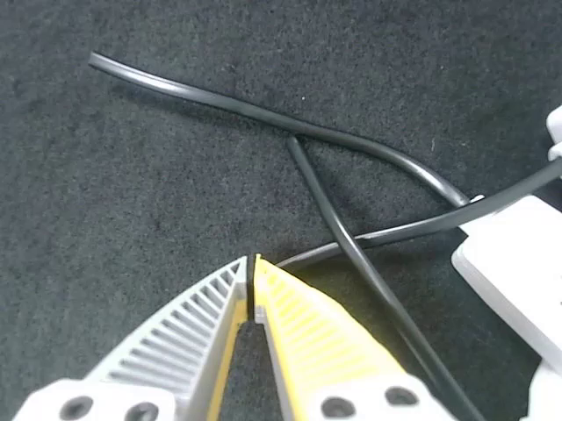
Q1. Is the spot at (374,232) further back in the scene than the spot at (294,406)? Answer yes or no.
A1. yes

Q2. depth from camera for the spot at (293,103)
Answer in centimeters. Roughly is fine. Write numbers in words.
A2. fourteen centimetres

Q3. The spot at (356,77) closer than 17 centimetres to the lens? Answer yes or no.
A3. yes

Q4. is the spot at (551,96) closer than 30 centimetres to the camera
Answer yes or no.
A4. yes

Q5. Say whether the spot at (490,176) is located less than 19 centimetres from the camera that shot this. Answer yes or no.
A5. yes

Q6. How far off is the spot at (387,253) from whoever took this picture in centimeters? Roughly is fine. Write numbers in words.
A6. thirteen centimetres

